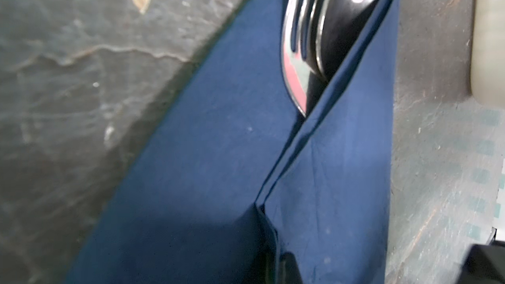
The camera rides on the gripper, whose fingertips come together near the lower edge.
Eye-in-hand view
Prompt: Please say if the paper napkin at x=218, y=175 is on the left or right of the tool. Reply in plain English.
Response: Measured against the claw, the paper napkin at x=218, y=175 lies left.

